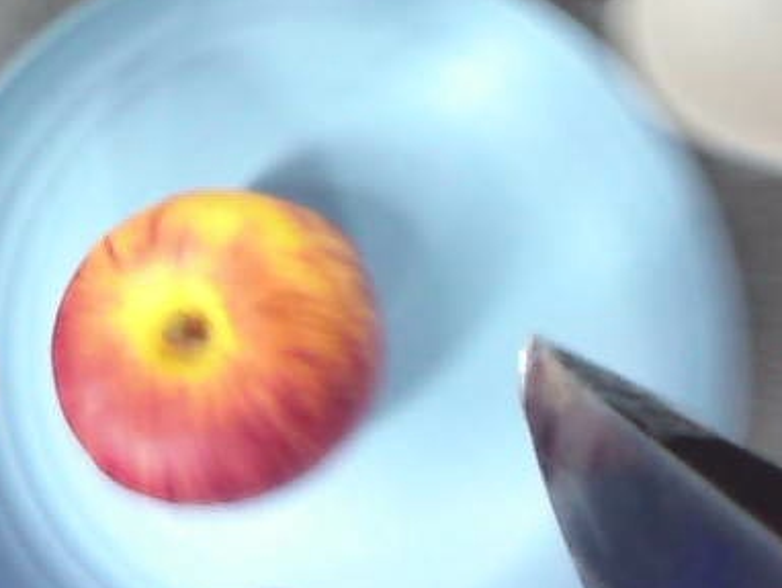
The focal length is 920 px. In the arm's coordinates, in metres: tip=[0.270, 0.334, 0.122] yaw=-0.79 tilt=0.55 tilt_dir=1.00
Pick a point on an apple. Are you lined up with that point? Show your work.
Apple: at (213, 341)
Going straight down, the gripper lands at: (287, 356)
Error right in the image ≈ -0.016 m
Error up in the image ≈ 0.003 m
Image right, in the arm's axes = (cos(yaw), sin(yaw)) = (cos(-0.79), sin(-0.79)) = (0.704, -0.710)
Image up, in the arm's axes = (-sin(yaw), cos(yaw)) = (0.710, 0.704)
Move = error right × image right + error up × image up = -0.016 × (0.704, -0.710) + 0.003 × (0.710, 0.704) = (-0.009, 0.013) m
Goal = tip + move = (0.270, 0.334) + (-0.009, 0.013) = (0.261, 0.347) m
Length of the move = √((-0.009)² + 0.013²) = 0.016 m
Lined up (within 0.02 m)? 0.016 < 0.02, so yes
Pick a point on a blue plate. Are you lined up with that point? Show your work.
Blue plate: at (510, 166)
Going straight down, the gripper lands at: (287, 356)
Error right in the image ≈ 0.051 m
Error up in the image ≈ 0.047 m
Image right, in the arm's axes = (cos(yaw), sin(yaw)) = (cos(-0.79), sin(-0.79)) = (0.704, -0.710)
Image up, in the arm's axes = (-sin(yaw), cos(yaw)) = (0.710, 0.704)
Move = error right × image right + error up × image up = 0.051 × (0.704, -0.710) + 0.047 × (0.710, 0.704) = (0.069, -0.003) m
Goal = tip + move = (0.270, 0.334) + (0.069, -0.003) = (0.339, 0.331) m
Length of the move = √(0.069² + (-0.003)²) = 0.069 m
Lined up (within 0.02 m)? 0.069 ≥ 0.02, so no
